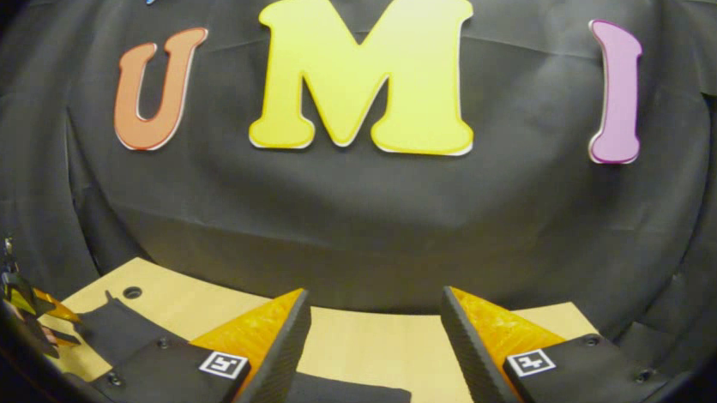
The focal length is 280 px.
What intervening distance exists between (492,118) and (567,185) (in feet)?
0.626

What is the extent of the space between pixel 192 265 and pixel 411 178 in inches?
21.35

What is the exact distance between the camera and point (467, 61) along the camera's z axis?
0.348m

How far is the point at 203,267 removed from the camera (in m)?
0.551

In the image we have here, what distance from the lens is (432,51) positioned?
352 mm

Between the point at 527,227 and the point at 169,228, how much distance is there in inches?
28.62

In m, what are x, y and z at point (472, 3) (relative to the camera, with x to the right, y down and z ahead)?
(0.187, -0.372, 0.313)

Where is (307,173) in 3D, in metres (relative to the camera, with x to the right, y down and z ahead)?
(-0.083, -0.050, 0.438)

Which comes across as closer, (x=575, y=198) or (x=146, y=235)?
(x=575, y=198)

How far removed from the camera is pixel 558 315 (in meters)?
0.438

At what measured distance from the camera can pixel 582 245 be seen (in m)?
0.405

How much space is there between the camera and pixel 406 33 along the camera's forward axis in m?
0.349

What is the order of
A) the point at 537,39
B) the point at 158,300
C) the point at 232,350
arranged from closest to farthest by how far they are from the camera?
1. the point at 232,350
2. the point at 537,39
3. the point at 158,300

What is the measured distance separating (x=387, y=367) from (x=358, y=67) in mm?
549

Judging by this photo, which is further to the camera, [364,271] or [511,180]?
[364,271]

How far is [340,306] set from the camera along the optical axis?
1.751ft

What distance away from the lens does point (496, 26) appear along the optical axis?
320 millimetres

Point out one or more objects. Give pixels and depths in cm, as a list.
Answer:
- black cloth wall (373,226): 44.7 cm
